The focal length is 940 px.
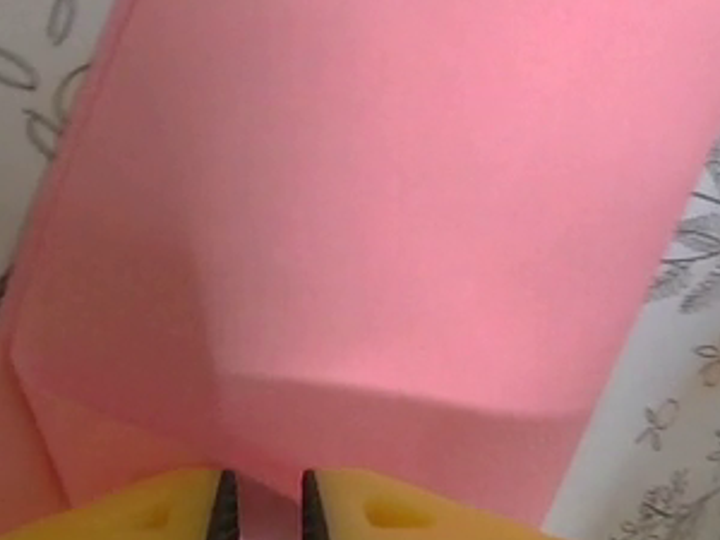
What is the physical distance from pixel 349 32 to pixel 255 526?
60 mm

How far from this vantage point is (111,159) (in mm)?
83

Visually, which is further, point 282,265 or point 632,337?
point 632,337

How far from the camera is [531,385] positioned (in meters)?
0.138

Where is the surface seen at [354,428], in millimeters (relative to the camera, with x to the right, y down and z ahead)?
(-1, 19, 119)

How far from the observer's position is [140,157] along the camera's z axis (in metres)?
0.085

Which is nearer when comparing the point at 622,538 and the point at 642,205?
the point at 642,205

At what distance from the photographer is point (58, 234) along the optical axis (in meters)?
0.083

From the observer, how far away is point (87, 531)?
0.251ft

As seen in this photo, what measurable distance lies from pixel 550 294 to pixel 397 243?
3.2cm

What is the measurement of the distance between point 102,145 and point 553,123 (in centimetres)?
6.1

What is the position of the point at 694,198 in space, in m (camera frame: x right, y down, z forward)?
(0.050, -0.011, 0.147)

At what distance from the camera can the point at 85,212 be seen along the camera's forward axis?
0.276ft

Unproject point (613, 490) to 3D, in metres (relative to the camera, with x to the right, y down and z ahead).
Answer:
(0.041, 0.036, 0.165)

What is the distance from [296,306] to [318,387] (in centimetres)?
1.2

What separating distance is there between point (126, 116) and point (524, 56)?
5.1cm

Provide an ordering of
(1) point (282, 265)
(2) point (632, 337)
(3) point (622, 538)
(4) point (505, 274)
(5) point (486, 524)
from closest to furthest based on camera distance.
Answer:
1. (5) point (486, 524)
2. (1) point (282, 265)
3. (4) point (505, 274)
4. (2) point (632, 337)
5. (3) point (622, 538)

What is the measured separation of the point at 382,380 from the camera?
119 mm

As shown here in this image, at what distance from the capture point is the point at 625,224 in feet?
0.453

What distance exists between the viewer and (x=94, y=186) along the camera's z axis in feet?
0.274

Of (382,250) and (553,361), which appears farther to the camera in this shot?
(553,361)

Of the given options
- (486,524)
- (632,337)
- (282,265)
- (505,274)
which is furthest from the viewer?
(632,337)
